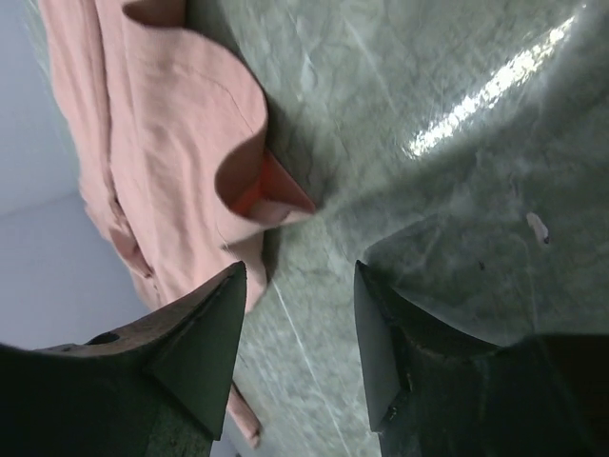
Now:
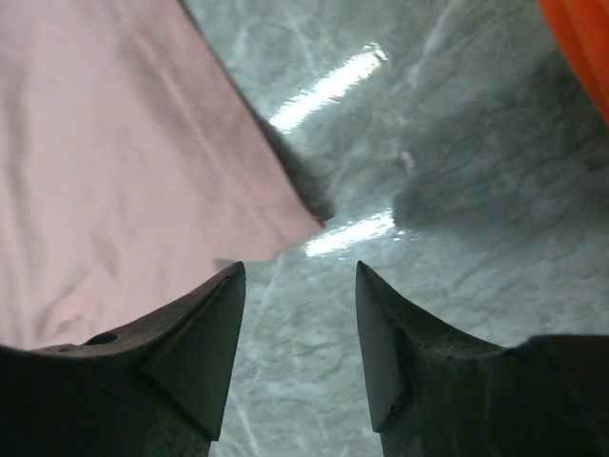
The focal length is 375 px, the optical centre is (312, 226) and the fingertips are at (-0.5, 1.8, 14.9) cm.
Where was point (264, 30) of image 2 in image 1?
[327, 53]
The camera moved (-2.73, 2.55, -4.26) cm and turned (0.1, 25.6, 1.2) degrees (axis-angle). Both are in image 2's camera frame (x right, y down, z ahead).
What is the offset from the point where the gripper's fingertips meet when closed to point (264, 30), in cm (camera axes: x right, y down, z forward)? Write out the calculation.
In image 1: (327, 53)
Lens distortion: small
Corrected for the turn = (327, 53) rotated by (-0.1, -25.6, -1.2) degrees = (146, 40)
Disparity in x = 146 - 264 = -118 px
Pixels from centre = 146 - 312 = -166 px
Depth = (focal length * move right - pixels from centre * move ahead) / disparity = (375 * (-2.73) - (-166) * (-4.26)) / (-118) = (-1023.75 - 707.16) / (-118) = -1730.91 / (-118) = 14.7 cm
Right of the camera = (x - centre x) * depth / focal length = (264 - 312) * 14.7 / 375 = -1.9 cm
Down from the camera = (y - centre y) * depth / focal length = (30 - 226) * 14.7 / 375 = -7.7 cm
Offset = (right, down, depth) - fingertips = (-1.9, -7.7, 14.7) - (-0.5, 1.8, 14.9) = (-1.4, -9.5, -0.2) cm
Between the fingers? no
